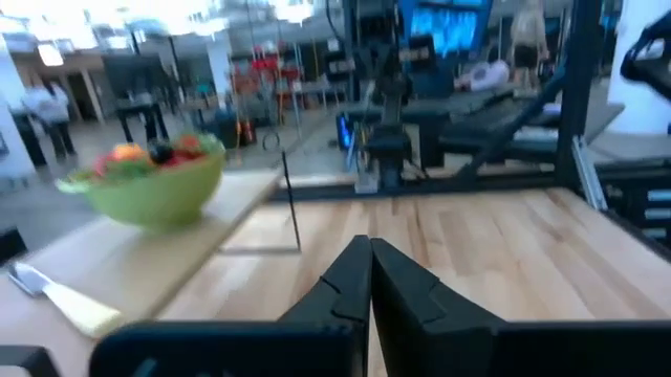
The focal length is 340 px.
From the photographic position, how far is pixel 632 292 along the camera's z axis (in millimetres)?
370

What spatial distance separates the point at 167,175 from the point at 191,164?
2.8 cm

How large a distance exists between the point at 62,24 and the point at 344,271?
14.733 ft

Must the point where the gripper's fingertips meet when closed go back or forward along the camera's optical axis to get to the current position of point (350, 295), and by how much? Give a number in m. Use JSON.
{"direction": "back", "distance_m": 0.042}

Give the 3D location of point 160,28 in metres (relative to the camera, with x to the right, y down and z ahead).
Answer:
(-1.679, -1.543, 3.180)

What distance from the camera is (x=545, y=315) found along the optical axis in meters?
0.357

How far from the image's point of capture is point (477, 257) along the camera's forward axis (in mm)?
465

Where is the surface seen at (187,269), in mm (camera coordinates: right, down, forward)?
(-121, 62, 269)

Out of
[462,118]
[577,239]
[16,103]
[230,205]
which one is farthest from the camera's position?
[16,103]

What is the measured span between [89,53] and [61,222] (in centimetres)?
178.8

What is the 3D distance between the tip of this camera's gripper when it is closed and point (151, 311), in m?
0.193

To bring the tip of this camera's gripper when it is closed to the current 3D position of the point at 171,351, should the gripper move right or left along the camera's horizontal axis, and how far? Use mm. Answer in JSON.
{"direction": "left", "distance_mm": 28}

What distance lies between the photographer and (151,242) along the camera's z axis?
0.318 m

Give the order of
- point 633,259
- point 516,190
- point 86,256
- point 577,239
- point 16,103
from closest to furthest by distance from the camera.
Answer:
point 86,256, point 633,259, point 577,239, point 516,190, point 16,103

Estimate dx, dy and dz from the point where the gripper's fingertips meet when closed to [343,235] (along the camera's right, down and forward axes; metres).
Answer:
(-0.002, 0.053, 0.458)

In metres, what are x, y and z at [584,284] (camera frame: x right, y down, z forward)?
(0.286, 0.108, 0.391)

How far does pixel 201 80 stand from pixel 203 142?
333.0 centimetres

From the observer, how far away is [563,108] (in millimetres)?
620

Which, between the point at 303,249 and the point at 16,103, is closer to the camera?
the point at 303,249

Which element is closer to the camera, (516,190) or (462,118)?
(516,190)

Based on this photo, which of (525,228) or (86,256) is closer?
(86,256)

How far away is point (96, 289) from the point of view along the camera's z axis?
253mm

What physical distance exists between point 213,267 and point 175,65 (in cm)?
337.5

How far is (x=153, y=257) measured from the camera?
11.46 inches

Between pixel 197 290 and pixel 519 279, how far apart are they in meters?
0.426

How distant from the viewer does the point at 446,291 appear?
0.069 m

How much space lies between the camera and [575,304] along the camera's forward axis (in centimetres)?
36.5
